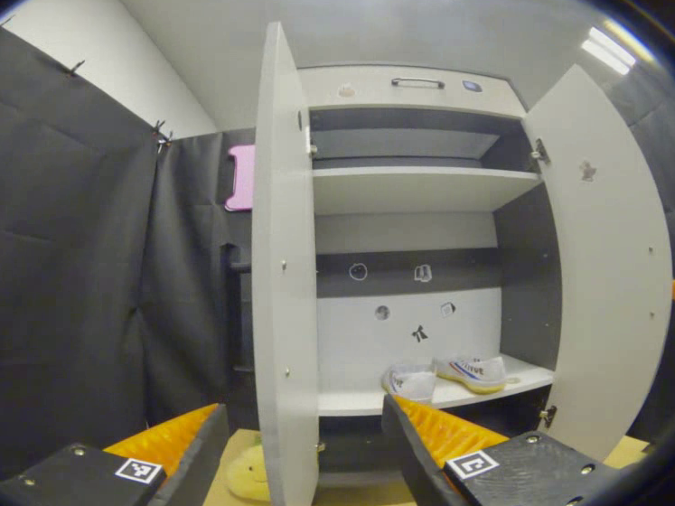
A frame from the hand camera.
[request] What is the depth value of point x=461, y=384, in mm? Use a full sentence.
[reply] The estimated depth of point x=461, y=384 from the camera is 536 millimeters.
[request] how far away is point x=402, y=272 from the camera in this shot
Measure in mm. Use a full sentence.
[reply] The camera sees point x=402, y=272 at a depth of 816 millimeters.
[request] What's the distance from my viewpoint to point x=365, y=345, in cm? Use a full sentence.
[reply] The z-distance from the camera to point x=365, y=345 is 78.5 centimeters.
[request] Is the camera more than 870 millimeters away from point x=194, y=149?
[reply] Yes
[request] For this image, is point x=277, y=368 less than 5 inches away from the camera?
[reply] No
